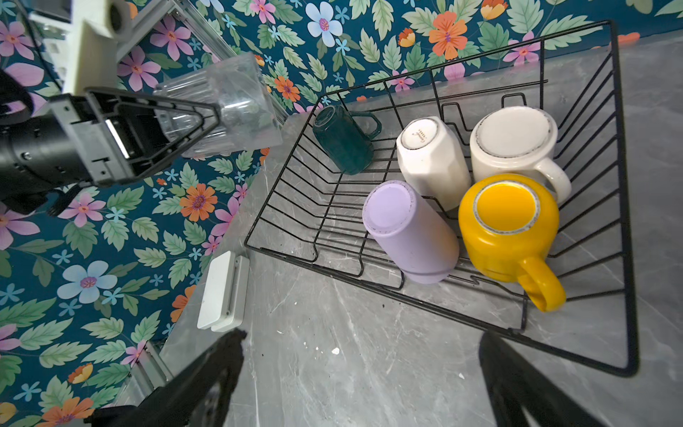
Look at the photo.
Between pixel 630,402 and pixel 331,114, the more distant from the lens is pixel 331,114.
The camera's distance to pixel 153,215 is greater than its distance to pixel 348,370 by 28 cm.
Depth-wise, of pixel 377,94 and pixel 214,235, the nearer is pixel 377,94.
Pixel 250,370 lies at roughly 42 cm from the camera.
A string stretched from pixel 214,235 to pixel 250,370 would measure 45 cm.
As the crow flies, pixel 377,94 to pixel 630,402 is 64 cm.
